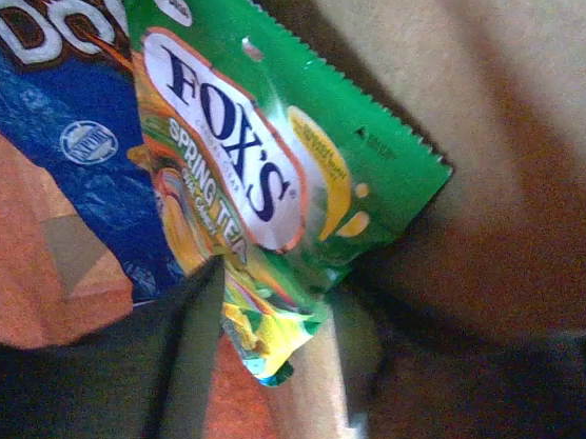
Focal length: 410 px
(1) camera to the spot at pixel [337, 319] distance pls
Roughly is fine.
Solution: about 13 centimeters
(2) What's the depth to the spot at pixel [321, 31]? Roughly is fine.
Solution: about 13 centimeters
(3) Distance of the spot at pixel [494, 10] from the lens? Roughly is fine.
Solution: about 8 centimeters
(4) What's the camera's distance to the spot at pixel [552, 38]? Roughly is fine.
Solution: about 7 centimeters
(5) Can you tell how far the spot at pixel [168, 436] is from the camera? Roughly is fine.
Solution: about 8 centimeters
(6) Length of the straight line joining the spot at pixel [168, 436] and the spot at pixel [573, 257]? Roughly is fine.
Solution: about 8 centimeters
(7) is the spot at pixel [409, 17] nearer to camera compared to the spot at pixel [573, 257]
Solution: no
